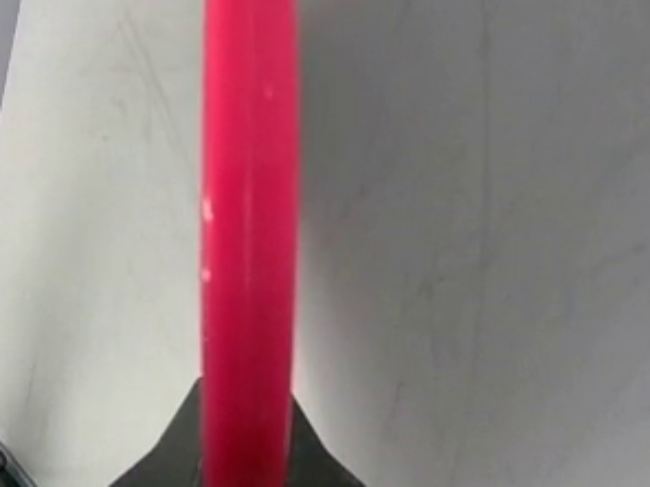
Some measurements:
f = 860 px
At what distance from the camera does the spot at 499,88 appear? 0.322 metres
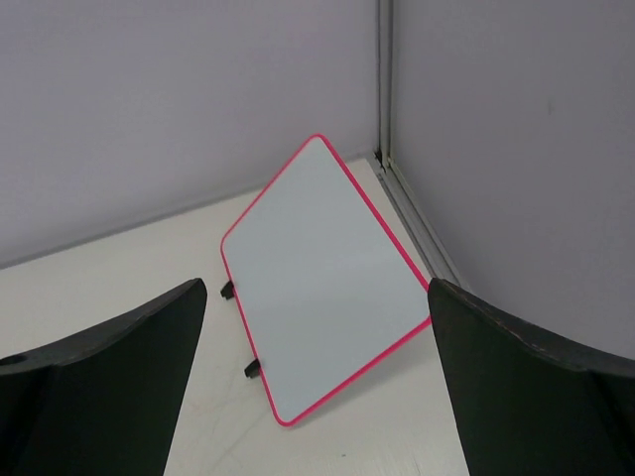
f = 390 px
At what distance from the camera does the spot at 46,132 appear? 0.620 metres
